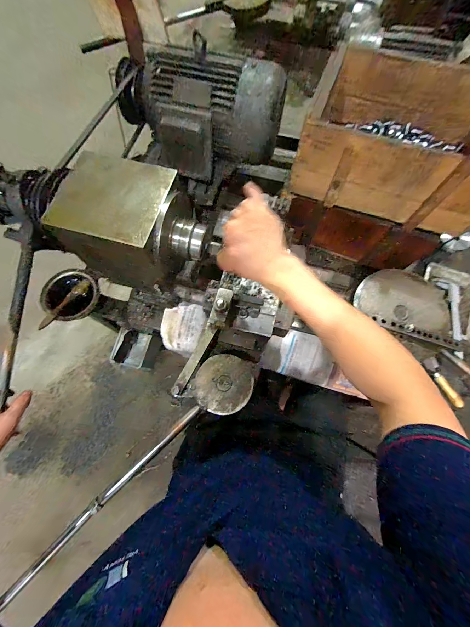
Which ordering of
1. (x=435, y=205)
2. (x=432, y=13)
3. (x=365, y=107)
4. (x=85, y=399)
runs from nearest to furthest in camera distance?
(x=435, y=205), (x=365, y=107), (x=432, y=13), (x=85, y=399)

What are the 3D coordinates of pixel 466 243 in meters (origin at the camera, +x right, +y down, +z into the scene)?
(0.561, -0.170, 0.629)

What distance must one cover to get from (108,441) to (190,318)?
1.001m

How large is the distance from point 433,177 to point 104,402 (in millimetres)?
1464

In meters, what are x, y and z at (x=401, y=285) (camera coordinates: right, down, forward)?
(0.347, -0.058, 0.542)

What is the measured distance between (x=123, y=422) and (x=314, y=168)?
1.332 m

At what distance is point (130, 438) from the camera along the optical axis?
1.273m

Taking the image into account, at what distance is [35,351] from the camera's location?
1.302 metres

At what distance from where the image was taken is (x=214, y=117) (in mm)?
582

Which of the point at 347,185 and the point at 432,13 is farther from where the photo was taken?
the point at 432,13

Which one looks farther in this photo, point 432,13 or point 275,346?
point 432,13

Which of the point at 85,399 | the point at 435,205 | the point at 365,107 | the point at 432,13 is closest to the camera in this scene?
the point at 435,205

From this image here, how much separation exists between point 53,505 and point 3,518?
193 mm

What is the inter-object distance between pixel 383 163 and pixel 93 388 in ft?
4.691

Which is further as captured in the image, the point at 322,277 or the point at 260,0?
the point at 260,0

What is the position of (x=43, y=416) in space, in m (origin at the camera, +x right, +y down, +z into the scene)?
(-0.931, 0.500, 1.259)

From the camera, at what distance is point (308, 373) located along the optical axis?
61.2cm

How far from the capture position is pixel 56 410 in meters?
1.278

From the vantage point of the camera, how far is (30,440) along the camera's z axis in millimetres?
1225

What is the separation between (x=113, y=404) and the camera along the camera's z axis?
50.80 inches

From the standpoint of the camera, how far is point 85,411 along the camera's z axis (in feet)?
4.210

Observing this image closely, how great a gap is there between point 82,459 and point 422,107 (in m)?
1.709

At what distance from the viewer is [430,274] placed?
2.256 feet
